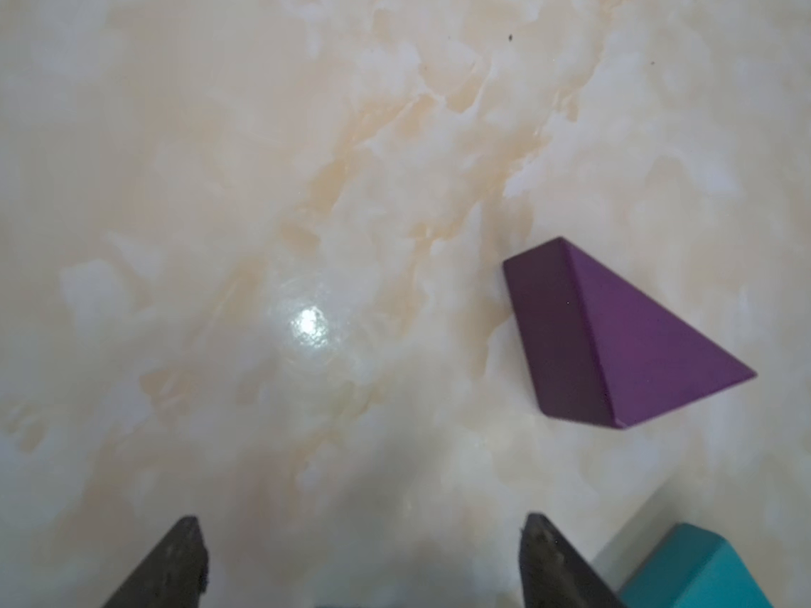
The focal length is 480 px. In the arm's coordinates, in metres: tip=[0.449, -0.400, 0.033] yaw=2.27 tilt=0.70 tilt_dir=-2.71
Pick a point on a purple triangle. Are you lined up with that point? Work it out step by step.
Purple triangle: pixel (620, 337)
Spot straight below the gripper: (347, 515)
Offset right in the image: about 0.056 m
Offset up in the image: about 0.038 m
Image right, in the arm's axes = (cos(yaw), sin(yaw)) = (cos(2.27), sin(2.27)) = (-0.644, 0.765)
Image up, in the arm's axes = (-sin(yaw), cos(yaw)) = (-0.765, -0.644)
Move = offset right * image right + offset up * image up = 0.056 * (-0.644, 0.765) + 0.038 * (-0.765, -0.644) = (-0.065, 0.018) m
Goal = tip + move = (0.449, -0.400) + (-0.065, 0.018) = (0.384, -0.382) m
Distance to move = sqrt((-0.065)^2 + 0.018^2) = 0.067 m
Lined up (within 0.02 m)? 0.067 >= 0.02, so no
